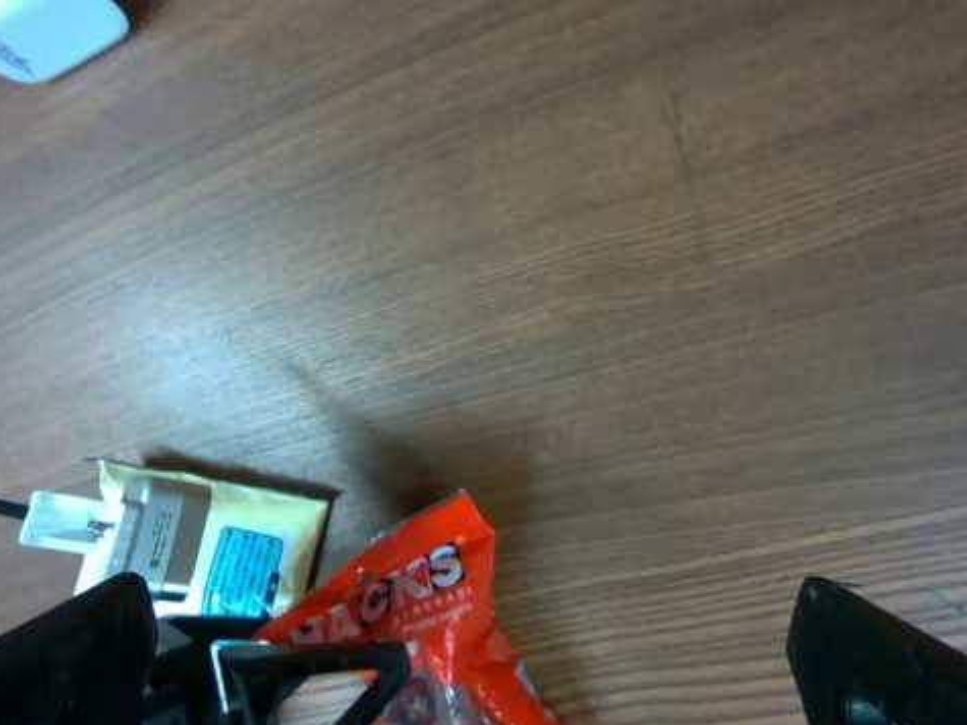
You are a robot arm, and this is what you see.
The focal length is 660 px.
How far must the end effector move forward until its tips are level with the orange pack?
Approx. 152mm

Q: in the tool frame, how should the end effector translate to align with the white barcode scanner?
Left: 245mm / up: 85mm

How far should the end effector advance along its axis to be level with the white barcode scanner?
Approx. 330mm

Which side would I find the orange pack on relative to my fingers, left or right?
Left

